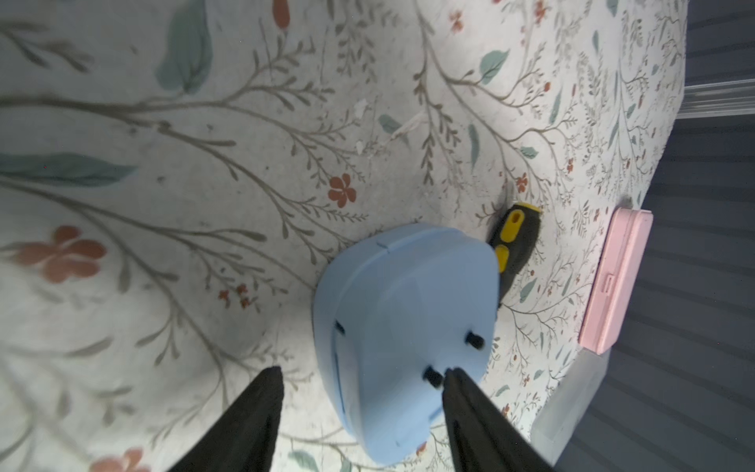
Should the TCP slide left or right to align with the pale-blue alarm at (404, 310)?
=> right
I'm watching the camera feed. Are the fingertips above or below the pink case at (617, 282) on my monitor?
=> below
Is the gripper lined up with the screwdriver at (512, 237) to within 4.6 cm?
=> no
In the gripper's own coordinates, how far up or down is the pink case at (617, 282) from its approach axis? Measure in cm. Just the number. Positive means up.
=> -13.3
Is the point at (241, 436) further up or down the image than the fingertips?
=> down
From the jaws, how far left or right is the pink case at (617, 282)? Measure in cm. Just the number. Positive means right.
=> +34.3
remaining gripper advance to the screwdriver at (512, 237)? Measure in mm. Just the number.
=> 103
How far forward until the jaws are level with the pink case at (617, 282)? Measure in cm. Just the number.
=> 23.6
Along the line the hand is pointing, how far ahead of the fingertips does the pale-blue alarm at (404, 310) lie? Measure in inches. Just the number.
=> 0.6
